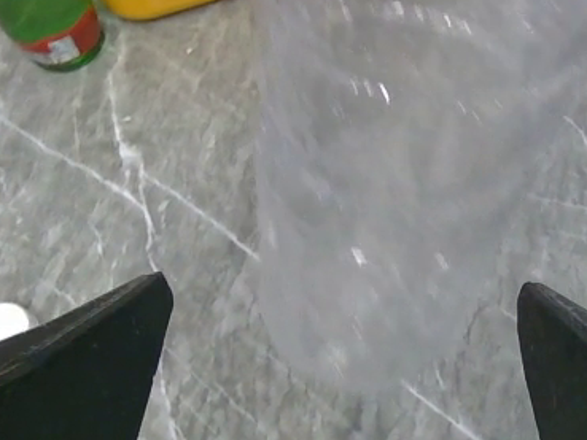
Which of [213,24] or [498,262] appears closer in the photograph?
[498,262]

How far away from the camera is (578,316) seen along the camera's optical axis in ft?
0.376

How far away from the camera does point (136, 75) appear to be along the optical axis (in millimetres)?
504

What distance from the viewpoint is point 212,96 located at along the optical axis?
0.486 m

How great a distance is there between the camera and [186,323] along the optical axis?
0.402 meters

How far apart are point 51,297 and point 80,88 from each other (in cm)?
17.3

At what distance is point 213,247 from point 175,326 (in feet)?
0.191

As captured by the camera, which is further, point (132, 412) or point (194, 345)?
point (194, 345)

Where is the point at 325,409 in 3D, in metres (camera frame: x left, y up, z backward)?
(-0.019, -0.112, -0.367)

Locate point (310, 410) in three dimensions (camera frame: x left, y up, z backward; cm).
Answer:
(-1.1, -11.2, -36.7)

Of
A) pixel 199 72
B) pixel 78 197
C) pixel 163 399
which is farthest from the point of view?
pixel 199 72

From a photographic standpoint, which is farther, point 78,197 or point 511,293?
point 78,197

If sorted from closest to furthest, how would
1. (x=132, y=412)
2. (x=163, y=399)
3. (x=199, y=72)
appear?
1. (x=132, y=412)
2. (x=163, y=399)
3. (x=199, y=72)

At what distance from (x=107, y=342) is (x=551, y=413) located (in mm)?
89

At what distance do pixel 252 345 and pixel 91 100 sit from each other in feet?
0.779

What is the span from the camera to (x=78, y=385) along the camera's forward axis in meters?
0.108

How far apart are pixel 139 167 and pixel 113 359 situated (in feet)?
1.161

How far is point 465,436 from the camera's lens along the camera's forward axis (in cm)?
34.9

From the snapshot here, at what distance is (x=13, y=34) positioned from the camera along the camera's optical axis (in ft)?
1.557

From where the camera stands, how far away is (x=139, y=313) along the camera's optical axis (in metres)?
0.137

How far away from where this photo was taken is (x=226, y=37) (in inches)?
20.19

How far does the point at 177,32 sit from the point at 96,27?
0.201 feet

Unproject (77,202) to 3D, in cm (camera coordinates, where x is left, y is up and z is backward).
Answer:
(15.0, 1.2, -45.5)
